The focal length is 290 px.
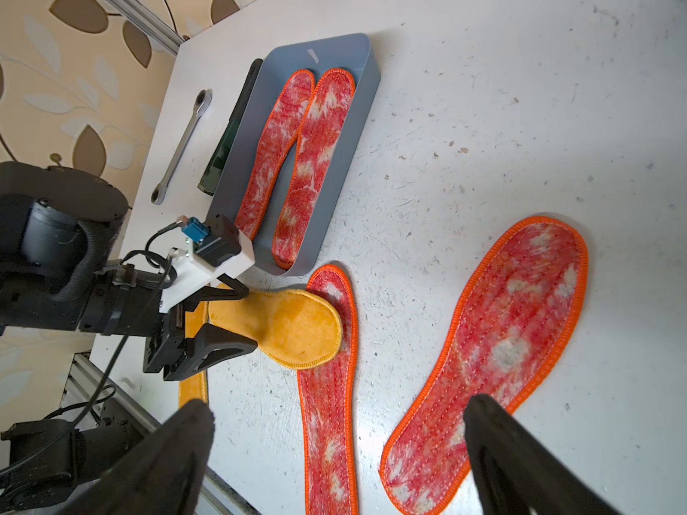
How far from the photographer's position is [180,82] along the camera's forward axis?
2.020 ft

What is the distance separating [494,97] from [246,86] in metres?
0.371

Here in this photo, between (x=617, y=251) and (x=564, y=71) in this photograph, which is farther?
(x=564, y=71)

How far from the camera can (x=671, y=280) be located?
0.190 meters

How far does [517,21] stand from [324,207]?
9.49 inches

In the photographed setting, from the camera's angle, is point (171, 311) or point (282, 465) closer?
point (171, 311)

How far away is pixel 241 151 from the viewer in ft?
1.352

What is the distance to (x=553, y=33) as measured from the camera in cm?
25.1

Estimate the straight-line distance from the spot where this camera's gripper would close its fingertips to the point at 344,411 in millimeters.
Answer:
200

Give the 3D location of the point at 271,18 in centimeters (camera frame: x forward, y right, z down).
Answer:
(48.1, -12.5, -38.2)

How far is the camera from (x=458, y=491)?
0.730ft

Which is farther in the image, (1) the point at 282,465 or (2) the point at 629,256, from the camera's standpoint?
(1) the point at 282,465

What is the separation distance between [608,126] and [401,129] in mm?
164

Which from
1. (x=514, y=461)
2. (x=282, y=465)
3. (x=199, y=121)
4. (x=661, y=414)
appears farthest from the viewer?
(x=199, y=121)

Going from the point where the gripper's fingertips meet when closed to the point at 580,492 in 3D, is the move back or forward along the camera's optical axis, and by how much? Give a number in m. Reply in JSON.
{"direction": "back", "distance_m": 0.032}

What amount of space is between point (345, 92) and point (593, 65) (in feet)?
0.750

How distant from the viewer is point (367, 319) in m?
0.289

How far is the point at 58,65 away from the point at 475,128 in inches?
30.81

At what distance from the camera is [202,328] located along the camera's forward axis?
290 millimetres

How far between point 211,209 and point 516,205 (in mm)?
363

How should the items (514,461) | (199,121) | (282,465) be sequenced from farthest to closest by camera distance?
(199,121)
(282,465)
(514,461)

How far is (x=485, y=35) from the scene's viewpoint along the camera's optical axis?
0.281m

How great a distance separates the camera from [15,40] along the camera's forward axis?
494mm

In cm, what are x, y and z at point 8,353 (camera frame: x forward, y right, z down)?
(54.0, -65.8, 17.5)

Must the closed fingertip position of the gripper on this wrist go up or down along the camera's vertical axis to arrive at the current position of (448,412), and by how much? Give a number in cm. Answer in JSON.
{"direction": "down", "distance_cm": 6.4}

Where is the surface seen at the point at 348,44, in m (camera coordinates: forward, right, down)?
(0.336, 0.005, -0.234)

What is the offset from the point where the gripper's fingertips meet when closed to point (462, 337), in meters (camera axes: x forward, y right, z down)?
(0.139, 0.097, 0.011)
